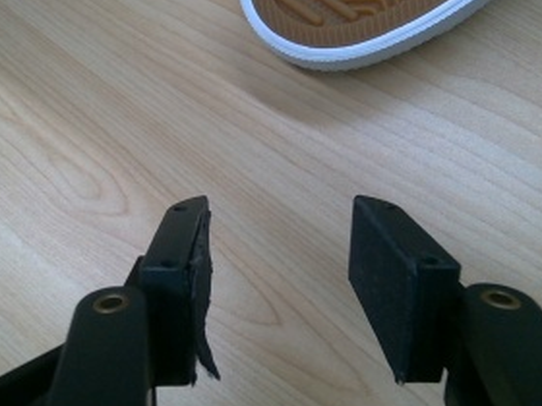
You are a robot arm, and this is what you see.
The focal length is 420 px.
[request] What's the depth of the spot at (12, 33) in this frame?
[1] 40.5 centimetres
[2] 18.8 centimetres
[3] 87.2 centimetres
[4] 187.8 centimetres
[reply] [2]
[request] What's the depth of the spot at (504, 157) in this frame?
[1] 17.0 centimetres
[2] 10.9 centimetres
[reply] [1]
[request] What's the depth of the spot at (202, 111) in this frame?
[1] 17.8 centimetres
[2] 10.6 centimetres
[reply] [1]
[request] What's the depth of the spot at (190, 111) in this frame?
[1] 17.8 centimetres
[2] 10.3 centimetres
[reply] [1]
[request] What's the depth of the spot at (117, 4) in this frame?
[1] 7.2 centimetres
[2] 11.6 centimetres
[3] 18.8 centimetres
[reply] [3]
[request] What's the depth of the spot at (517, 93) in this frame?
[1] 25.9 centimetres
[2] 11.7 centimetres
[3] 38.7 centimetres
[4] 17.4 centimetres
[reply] [4]
